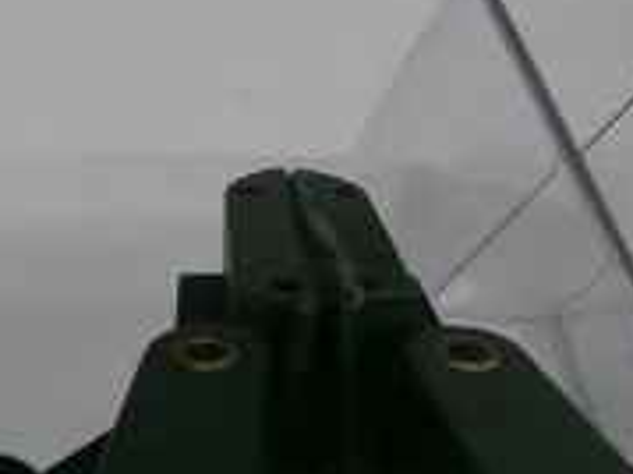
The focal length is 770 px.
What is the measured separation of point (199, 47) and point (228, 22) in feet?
0.048

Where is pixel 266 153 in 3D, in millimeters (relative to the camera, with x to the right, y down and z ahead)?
(-13, -21, 194)

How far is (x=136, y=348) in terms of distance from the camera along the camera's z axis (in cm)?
15.4

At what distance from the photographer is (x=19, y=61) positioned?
181 millimetres

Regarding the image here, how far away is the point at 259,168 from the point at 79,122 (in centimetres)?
4.5

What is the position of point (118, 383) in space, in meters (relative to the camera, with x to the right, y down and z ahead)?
(-0.039, 0.029, 0.149)

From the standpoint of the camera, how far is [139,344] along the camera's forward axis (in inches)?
6.10

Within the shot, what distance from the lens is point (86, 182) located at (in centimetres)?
17.1

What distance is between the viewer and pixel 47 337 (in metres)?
0.149

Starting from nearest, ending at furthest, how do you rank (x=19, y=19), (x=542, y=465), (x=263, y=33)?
(x=542, y=465), (x=19, y=19), (x=263, y=33)

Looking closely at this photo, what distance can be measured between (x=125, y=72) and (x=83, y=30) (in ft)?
0.056

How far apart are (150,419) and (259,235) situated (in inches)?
1.38

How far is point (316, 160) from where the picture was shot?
7.83 inches

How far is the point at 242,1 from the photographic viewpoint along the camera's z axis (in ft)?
0.728

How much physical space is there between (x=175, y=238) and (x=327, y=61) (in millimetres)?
79

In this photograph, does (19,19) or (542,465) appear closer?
(542,465)

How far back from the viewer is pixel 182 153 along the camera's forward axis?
184 mm

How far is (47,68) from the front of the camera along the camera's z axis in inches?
7.23

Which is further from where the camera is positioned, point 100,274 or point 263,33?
point 263,33

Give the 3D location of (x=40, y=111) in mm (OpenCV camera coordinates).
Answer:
(-65, -30, 176)

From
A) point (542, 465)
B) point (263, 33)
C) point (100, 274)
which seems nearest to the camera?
point (542, 465)

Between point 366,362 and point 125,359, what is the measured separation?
0.269ft
